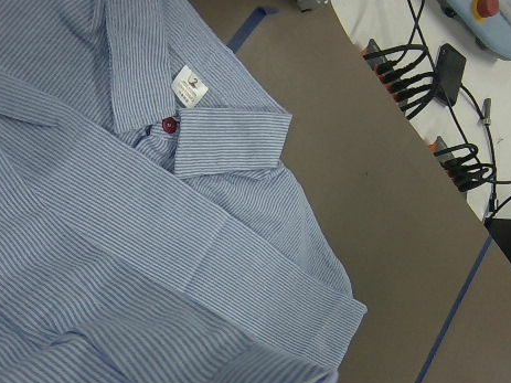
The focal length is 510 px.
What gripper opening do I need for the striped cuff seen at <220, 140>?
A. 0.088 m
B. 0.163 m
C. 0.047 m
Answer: C.
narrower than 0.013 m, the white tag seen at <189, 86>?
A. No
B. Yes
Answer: A.
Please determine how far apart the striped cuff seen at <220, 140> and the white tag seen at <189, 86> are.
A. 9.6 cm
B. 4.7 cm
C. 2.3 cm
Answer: B.
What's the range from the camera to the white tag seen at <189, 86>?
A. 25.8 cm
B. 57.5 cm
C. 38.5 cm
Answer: C.
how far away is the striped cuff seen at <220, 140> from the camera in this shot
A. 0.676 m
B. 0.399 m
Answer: B.
